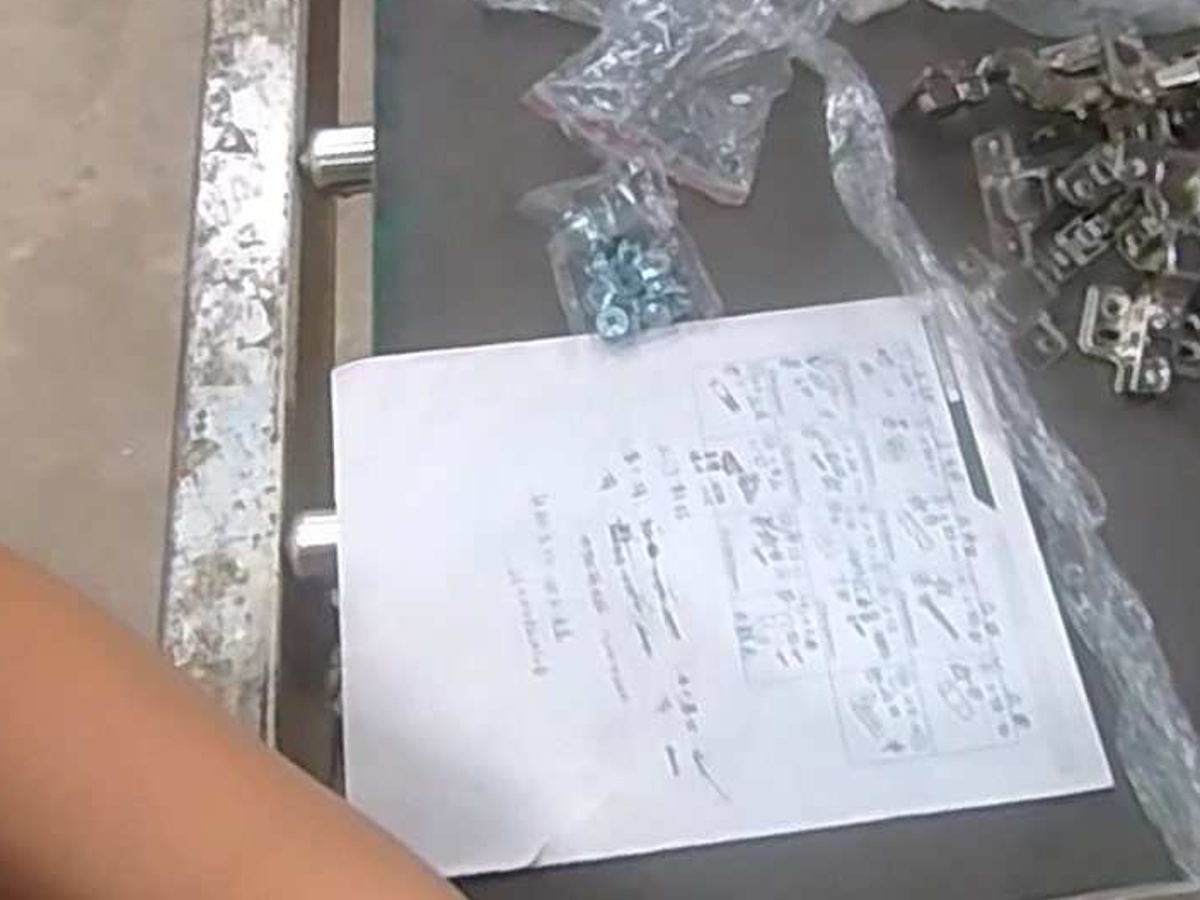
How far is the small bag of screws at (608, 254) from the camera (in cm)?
51.4
